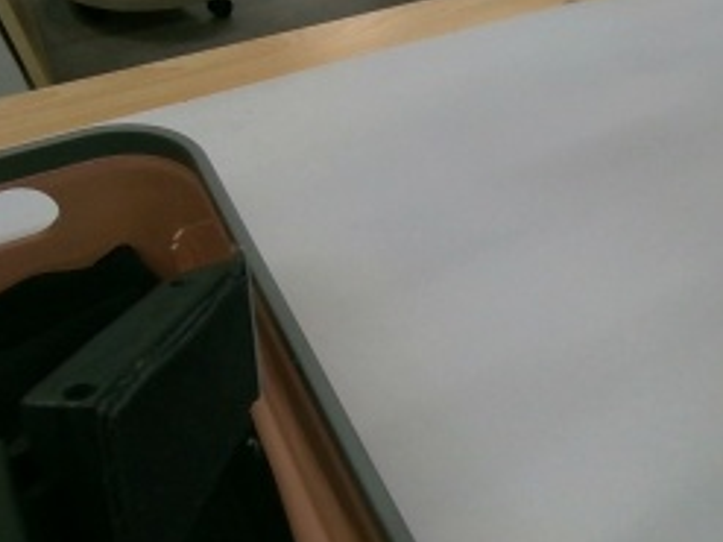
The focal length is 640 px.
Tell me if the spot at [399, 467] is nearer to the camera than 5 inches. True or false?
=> false
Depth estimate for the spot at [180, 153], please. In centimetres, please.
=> The camera is 24.6 centimetres from the spot at [180, 153].
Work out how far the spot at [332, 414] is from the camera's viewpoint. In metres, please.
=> Roughly 0.163 metres.
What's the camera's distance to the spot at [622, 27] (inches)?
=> Roughly 18.3 inches from the viewpoint.
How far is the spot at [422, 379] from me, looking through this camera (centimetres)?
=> Close to 27.1 centimetres.
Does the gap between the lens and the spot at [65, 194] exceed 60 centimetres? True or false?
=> false
